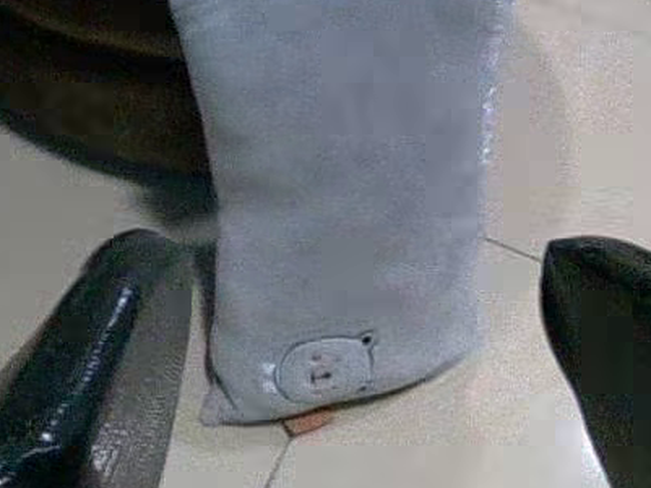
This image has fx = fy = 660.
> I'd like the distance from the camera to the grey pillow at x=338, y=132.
41.1 cm.
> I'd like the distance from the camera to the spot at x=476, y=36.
42.7 cm.
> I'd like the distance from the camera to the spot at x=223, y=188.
43.9 cm.
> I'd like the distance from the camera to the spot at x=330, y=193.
42.9 cm.
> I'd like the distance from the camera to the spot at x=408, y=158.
43.1 cm.
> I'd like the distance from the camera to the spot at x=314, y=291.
46.9 cm.
